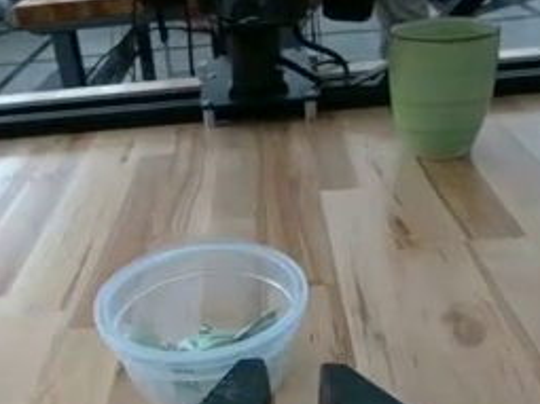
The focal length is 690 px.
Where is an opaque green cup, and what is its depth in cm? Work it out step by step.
Location: (441, 49)
Edge pixels: (443, 17), (443, 157)
Apparent size = 157 − 17 = 140 px
Physical size ≈ 11.7 cm
Distance from the camera = focal length × physical size ÷ apparent size = 690 × 11.7 ÷ 140 = 57.7 cm
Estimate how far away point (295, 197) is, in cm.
55.7
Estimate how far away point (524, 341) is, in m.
0.37
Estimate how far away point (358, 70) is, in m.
0.76
